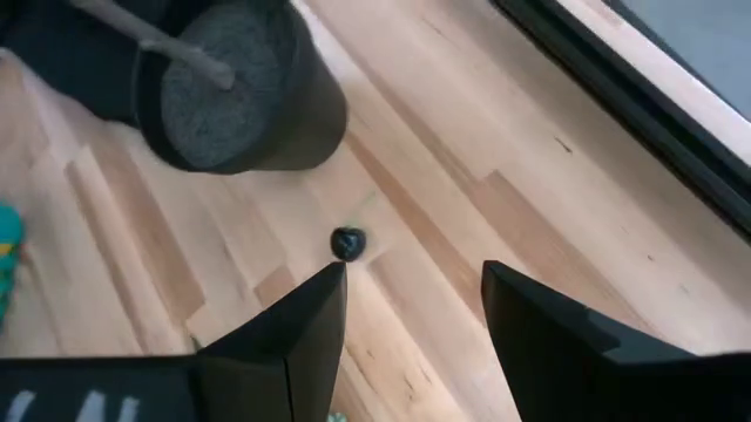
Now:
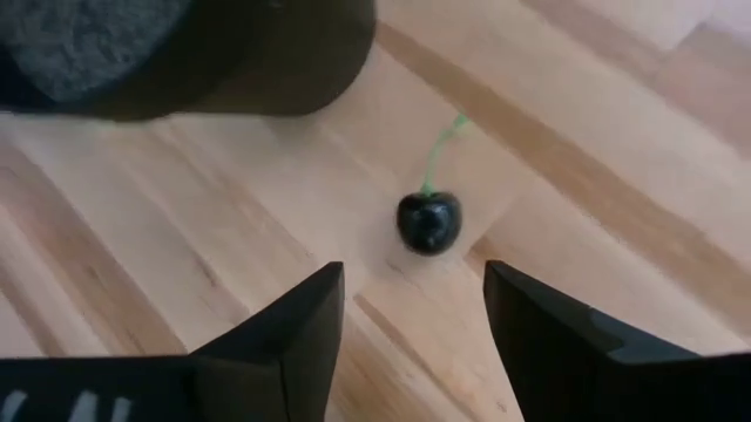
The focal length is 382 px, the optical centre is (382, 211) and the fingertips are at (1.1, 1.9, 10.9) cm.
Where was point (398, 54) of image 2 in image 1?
[353, 150]
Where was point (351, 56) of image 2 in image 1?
[329, 145]
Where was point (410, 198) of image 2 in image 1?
[339, 229]
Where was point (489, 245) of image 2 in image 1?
[380, 264]
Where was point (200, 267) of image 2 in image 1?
[221, 246]
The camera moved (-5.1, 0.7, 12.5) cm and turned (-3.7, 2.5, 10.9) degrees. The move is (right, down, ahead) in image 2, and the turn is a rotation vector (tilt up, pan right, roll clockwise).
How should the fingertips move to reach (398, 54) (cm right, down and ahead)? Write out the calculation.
In image 1: (353, 150)
Lens distortion: small
Corrected for the turn = (353, 150) rotated by (3.7, -2.5, -10.9) degrees = (322, 133)
Disparity in y = 133 - 54 = 79 px
Pixels from centre = 133 - 211 = -78 px
Depth = (focal length × move down - pixels from centre × move ahead) / disparity = (382 × 0.7 - (-78) × 12.5) / 79 = (267.4 - (-975)) / 79 = 1242.4 / 79 = 15.7 cm
Right of the camera = (x - centre x) × depth / focal length = (398 - 382) × 15.7 / 382 = 0.7 cm
Down from the camera = (y - centre y) × depth / focal length = (54 - 211) × 15.7 / 382 = -6.5 cm
Offset = (right, down, depth) - fingertips = (0.7, -6.5, 15.7) - (1.1, 1.9, 10.9) = (-0.4, -8.4, 4.8) cm
Between the fingers? no
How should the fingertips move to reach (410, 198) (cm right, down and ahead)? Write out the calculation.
In image 1: (339, 229)
Lens distortion: small
Corrected for the turn = (339, 229) rotated by (3.7, -2.5, -10.9) degrees = (324, 214)
Disparity in x = 324 - 410 = -86 px
Pixels from centre = 324 - 382 = -58 px
Depth = (focal length × move right - pixels from centre × move ahead) / disparity = (382 × (-5.1) - (-58) × 12.5) / (-86) = (-1948.2 - (-725)) / (-86) = -1223.2 / (-86) = 14.2 cm
Right of the camera = (x - centre x) × depth / focal length = (410 - 382) × 14.2 / 382 = 1.0 cm
Down from the camera = (y - centre y) × depth / focal length = (198 - 211) × 14.2 / 382 = -0.5 cm
Offset = (right, down, depth) - fingertips = (1.0, -0.5, 14.2) - (1.1, 1.9, 10.9) = (-0.1, -2.4, 3.3) cm
Between the fingers? no
